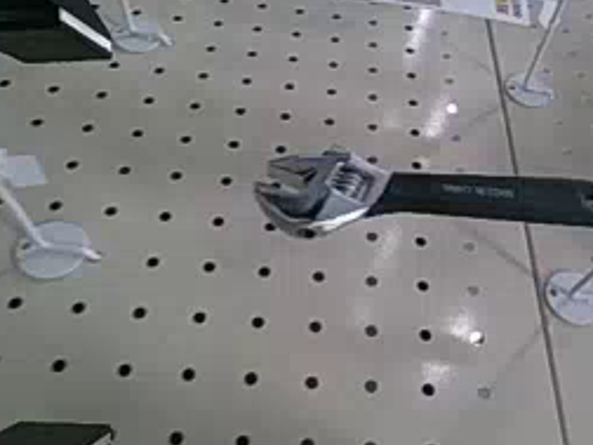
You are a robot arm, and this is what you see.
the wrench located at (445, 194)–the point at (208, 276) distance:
13.4 cm
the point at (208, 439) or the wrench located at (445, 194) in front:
The wrench located at (445, 194)
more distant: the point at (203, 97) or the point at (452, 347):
The point at (203, 97)
